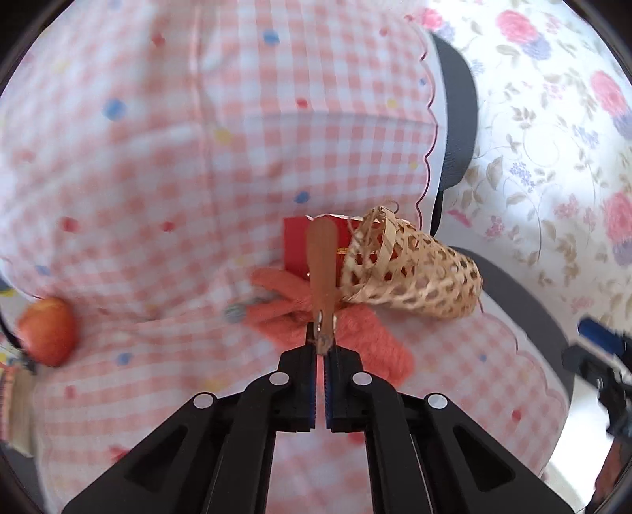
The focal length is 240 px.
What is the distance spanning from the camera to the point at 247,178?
18.9 centimetres

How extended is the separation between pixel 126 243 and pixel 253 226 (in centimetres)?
12.4

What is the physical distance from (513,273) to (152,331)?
709mm

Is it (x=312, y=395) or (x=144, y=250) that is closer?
(x=312, y=395)

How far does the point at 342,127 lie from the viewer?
20.6 cm

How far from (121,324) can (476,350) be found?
0.388 meters

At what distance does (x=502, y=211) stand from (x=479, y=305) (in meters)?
0.346

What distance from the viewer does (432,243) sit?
200 mm

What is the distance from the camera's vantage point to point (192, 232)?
19.3 cm

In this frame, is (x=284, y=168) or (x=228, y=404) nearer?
(x=228, y=404)

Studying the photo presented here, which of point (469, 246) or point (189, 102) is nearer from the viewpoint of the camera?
point (189, 102)

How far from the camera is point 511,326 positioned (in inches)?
9.27

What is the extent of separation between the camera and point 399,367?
0.542 ft

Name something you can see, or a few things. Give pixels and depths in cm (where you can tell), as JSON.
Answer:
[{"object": "red box", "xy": [296, 249], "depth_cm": 25.2}, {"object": "red apple-like fruit", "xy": [47, 330]}]

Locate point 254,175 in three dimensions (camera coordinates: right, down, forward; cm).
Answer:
(-5.4, -8.1, 19.1)

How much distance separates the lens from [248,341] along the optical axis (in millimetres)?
206

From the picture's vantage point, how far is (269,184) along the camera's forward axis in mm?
204

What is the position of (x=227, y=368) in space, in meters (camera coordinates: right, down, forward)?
(-0.078, 0.084, 0.187)
